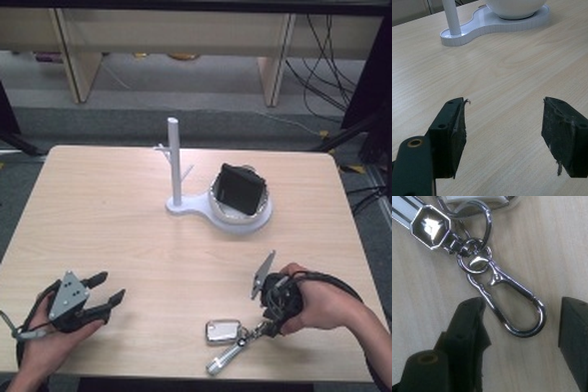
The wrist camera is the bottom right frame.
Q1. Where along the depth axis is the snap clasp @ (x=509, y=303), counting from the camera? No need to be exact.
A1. 12 centimeters

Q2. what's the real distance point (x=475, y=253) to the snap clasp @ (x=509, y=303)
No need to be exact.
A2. 3 centimeters

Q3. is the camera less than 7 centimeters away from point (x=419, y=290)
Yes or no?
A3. no

